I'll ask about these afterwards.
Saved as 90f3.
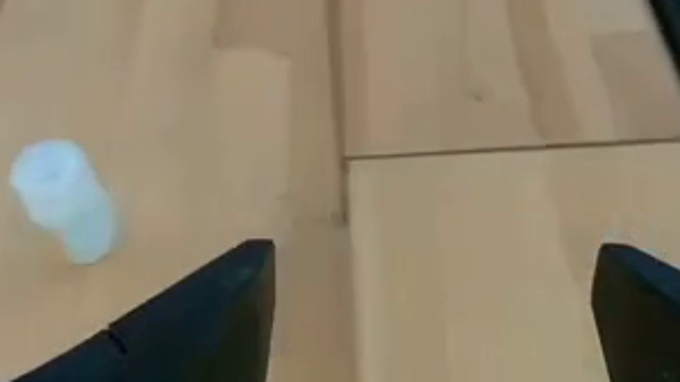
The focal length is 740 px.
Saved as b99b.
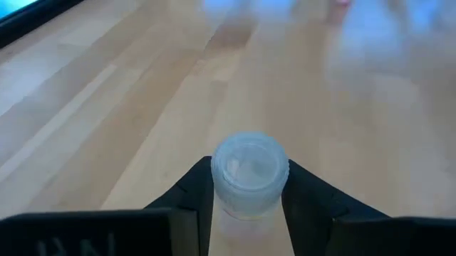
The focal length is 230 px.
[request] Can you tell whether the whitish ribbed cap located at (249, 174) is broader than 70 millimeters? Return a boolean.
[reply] False
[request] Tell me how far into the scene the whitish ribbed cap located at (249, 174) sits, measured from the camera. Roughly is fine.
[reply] 91 millimeters.
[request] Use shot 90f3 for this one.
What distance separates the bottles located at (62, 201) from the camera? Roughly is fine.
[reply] 327 millimeters.
